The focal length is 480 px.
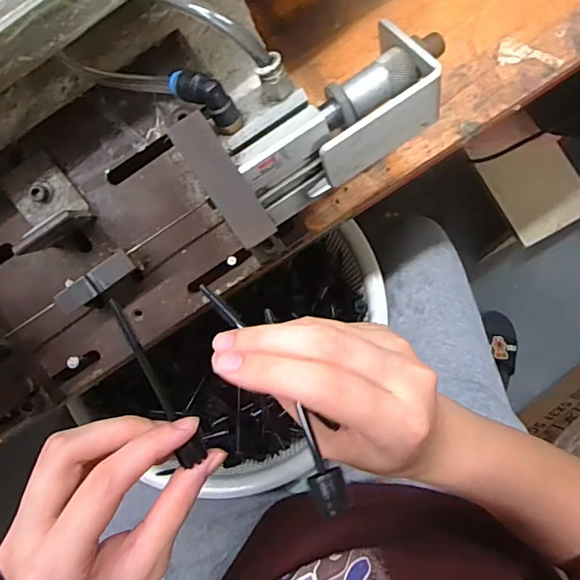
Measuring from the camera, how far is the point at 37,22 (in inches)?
8.43

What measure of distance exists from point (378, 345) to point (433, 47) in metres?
0.18

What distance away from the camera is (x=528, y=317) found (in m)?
1.04

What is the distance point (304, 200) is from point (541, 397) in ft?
3.05

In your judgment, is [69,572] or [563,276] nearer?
[69,572]

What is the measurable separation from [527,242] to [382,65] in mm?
689

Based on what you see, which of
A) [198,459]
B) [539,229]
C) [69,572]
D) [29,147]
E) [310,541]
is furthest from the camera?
[539,229]

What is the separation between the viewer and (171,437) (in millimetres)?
217

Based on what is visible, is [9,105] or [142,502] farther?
[142,502]

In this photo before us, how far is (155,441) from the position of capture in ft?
0.70

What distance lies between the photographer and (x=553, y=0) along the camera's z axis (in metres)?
0.34

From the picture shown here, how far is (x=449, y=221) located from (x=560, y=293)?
29.0 cm

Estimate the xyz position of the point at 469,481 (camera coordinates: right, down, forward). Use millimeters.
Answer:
(100, 106, 267)

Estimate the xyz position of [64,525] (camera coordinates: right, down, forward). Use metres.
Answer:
(-0.092, 0.096, 0.197)

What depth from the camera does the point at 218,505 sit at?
1.620ft

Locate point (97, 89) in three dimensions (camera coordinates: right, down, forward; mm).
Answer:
(-115, -120, 289)

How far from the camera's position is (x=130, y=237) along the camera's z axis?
307mm

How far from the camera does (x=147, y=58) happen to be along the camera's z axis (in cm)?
29.4

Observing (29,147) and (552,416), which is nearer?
(29,147)

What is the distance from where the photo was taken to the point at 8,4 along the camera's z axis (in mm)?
207

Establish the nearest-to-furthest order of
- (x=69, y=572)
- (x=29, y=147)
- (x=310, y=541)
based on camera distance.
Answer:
(x=69, y=572)
(x=29, y=147)
(x=310, y=541)

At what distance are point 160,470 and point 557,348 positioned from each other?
0.88m

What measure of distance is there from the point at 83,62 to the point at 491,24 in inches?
10.88
